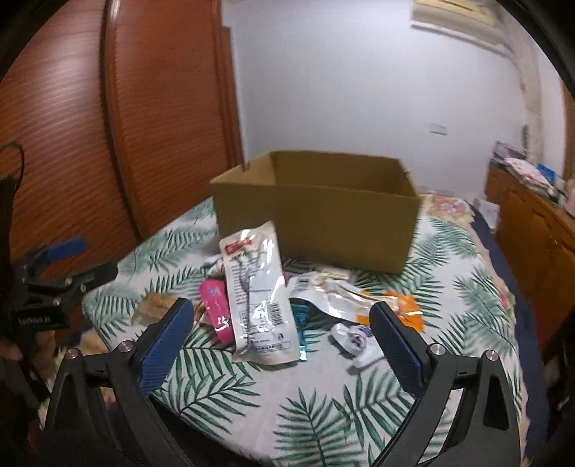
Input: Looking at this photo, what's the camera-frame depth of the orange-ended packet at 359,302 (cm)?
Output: 22.6 centimeters
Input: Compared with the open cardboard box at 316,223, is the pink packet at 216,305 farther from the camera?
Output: no
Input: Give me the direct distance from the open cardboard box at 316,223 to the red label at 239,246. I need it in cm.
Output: 10.8 centimeters
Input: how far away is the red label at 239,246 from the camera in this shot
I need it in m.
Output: 0.280 meters
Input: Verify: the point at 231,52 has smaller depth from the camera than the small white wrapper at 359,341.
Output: no
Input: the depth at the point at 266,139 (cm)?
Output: 216.1 centimeters
